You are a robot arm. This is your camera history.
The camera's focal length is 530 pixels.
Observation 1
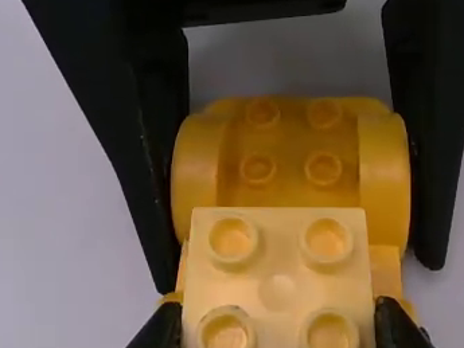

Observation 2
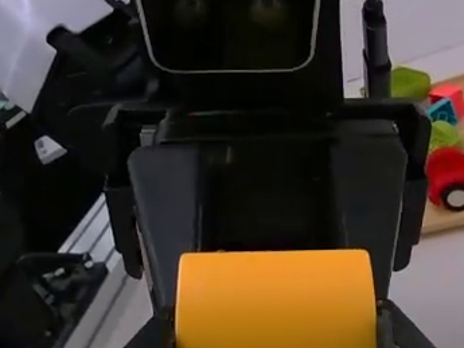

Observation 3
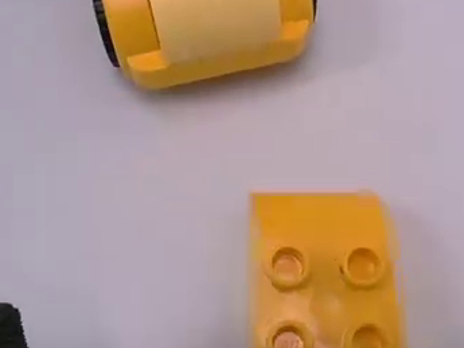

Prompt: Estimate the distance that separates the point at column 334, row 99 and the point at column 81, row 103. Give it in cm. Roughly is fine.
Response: Straight-line distance, the point at column 334, row 99 to the point at column 81, row 103: 8 cm.

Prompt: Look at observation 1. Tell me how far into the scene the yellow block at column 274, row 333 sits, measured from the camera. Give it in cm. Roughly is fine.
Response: The yellow block at column 274, row 333 sits 9 cm from the camera.

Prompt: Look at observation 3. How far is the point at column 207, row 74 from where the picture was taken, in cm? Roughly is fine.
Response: Looking through the camera, the point at column 207, row 74 is about 15 cm away.

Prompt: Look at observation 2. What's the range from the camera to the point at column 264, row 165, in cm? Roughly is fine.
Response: The range from the camera to the point at column 264, row 165 is 15 cm.

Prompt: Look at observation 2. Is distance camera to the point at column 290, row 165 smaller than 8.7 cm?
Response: nope

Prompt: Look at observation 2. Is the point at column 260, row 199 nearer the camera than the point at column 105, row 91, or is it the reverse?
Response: Between the point at column 105, row 91 and the point at column 260, row 199, the nearer to the camera turns out to be the point at column 260, row 199.

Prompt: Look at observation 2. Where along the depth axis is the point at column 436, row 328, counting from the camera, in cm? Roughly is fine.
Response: The point at column 436, row 328 appears at a camera distance of 36 cm.

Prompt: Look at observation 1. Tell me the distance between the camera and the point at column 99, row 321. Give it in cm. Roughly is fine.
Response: Relative to the camera, the point at column 99, row 321 sits at a depth of 14 cm.

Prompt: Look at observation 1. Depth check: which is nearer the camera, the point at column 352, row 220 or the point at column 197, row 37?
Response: Of the two, the point at column 352, row 220 and the point at column 197, row 37, the one nearest the camera is the point at column 352, row 220.

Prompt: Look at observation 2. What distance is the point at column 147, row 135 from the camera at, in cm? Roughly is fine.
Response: The distance between the lens and the point at column 147, row 135 is 16 cm.

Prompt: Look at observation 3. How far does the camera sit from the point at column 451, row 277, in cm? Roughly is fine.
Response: The z-distance from the camera to the point at column 451, row 277 is 14 cm.

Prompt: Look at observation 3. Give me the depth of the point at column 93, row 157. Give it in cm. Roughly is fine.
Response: The camera is separated from the point at column 93, row 157 by 15 cm.

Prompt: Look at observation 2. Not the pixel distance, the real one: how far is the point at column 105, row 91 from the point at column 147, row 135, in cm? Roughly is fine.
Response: The point at column 105, row 91 and the point at column 147, row 135 are 9 cm apart.

